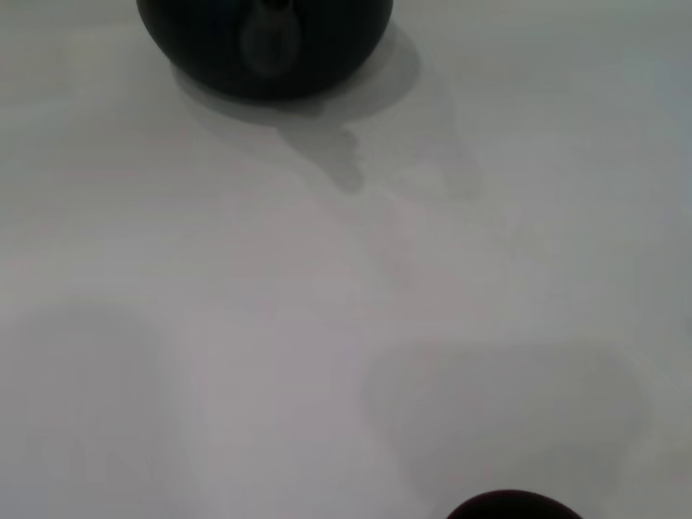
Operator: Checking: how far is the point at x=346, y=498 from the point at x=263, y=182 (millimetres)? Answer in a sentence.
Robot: The vector from the point at x=346, y=498 to the point at x=263, y=182 has a length of 155 mm.
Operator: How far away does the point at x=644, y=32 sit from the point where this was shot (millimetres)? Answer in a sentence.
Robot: The distance from the camera to the point at x=644, y=32 is 410 mm.
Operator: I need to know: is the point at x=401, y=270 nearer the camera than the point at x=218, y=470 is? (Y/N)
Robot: N
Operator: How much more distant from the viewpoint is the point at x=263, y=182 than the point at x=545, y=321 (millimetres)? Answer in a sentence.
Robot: The front-to-back separation from the point at x=545, y=321 back to the point at x=263, y=182 is 48 mm.
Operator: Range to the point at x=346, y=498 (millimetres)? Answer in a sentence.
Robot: The camera sees the point at x=346, y=498 at a depth of 211 mm.
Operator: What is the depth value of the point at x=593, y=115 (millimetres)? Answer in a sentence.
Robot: The point at x=593, y=115 lies at roughly 352 mm from the camera.
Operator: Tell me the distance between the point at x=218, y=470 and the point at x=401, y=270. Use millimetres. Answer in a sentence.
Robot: The 3D distance between the point at x=218, y=470 and the point at x=401, y=270 comes to 109 mm.
